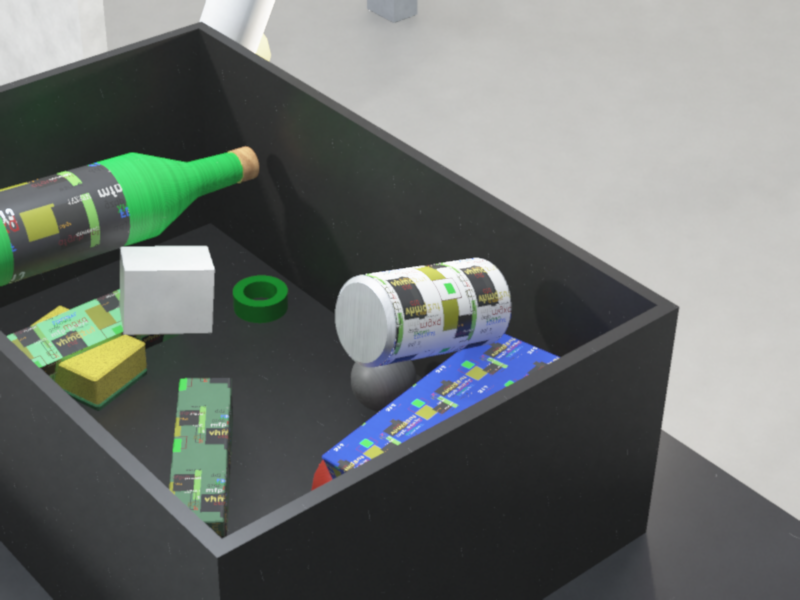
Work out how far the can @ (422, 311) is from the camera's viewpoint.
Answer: 4 feet.
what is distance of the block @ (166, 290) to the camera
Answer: 4 feet.
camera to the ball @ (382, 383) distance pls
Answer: 4 feet.
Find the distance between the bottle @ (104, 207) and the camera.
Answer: 4 feet.
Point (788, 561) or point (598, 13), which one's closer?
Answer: Point (788, 561).
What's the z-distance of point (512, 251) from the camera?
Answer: 4 feet.
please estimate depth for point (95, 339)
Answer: 4 feet.
